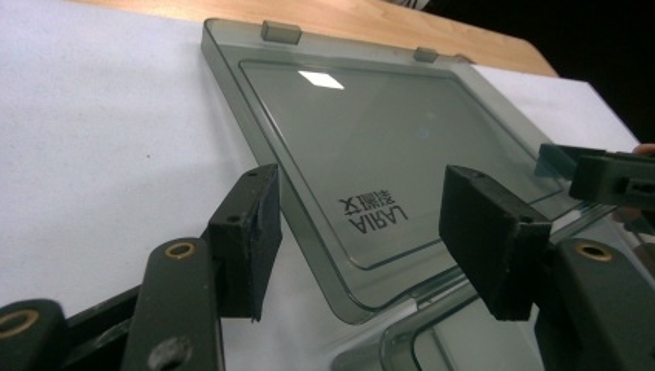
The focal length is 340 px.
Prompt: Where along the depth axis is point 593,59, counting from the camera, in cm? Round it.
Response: Its depth is about 89 cm.

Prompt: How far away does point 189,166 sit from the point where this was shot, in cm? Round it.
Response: It's roughly 12 cm from the lens.

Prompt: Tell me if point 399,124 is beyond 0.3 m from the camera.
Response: no

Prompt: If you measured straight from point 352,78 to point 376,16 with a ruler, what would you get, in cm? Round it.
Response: Approximately 15 cm.

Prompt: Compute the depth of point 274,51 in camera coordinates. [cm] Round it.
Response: 17 cm from the camera.

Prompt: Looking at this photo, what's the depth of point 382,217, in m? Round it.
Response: I'd say 0.14 m.

